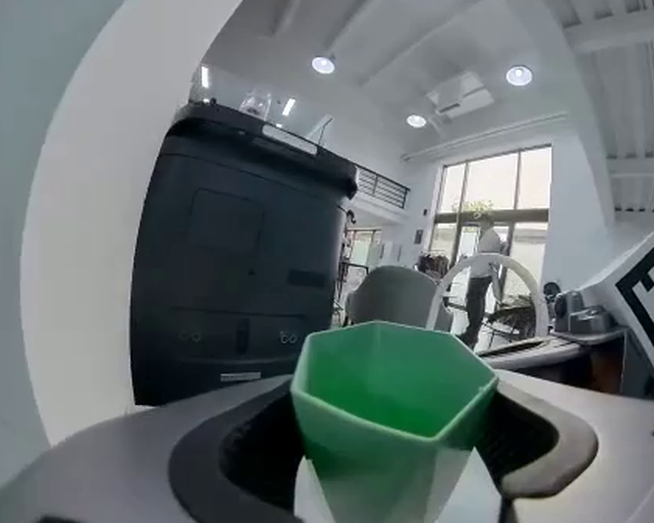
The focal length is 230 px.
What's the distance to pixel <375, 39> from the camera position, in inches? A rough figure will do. 137 in
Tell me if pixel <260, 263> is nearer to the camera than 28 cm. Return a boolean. false
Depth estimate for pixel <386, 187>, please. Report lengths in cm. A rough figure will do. 635 cm
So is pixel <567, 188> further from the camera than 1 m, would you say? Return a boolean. true
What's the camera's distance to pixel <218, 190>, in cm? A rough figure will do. 49 cm
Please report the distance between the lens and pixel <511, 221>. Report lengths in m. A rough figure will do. 4.06 m
